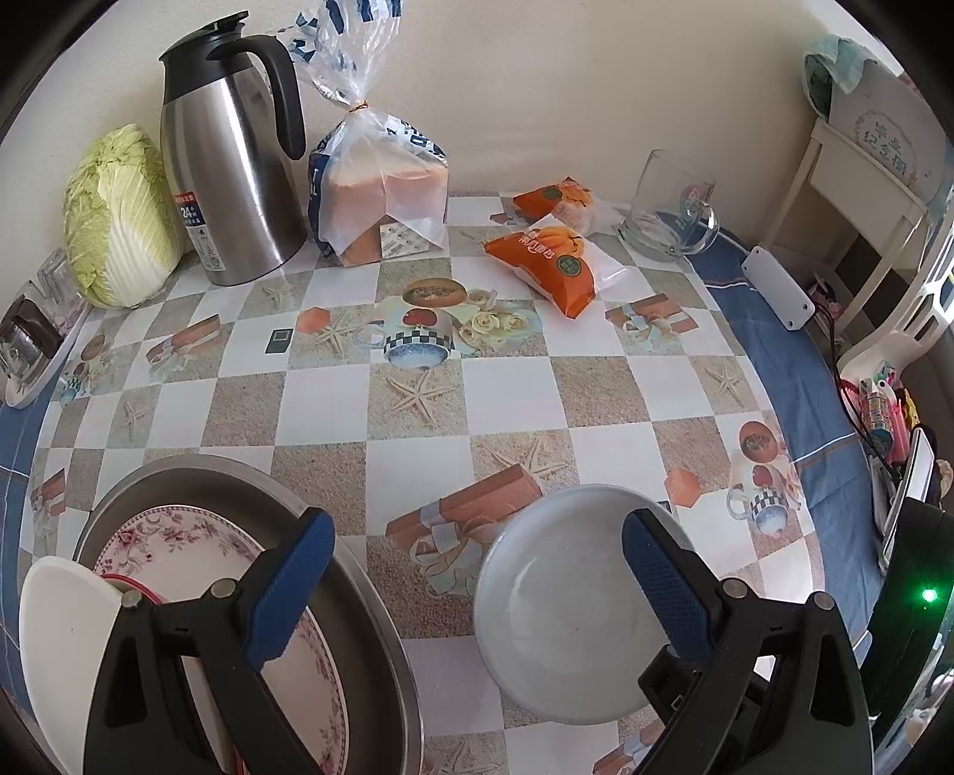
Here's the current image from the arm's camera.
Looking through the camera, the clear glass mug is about 12.5 in away.
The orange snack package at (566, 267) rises 1.7 in from the table.
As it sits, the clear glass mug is 4.4 in tall.
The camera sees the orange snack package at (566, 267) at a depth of 10.8 in.
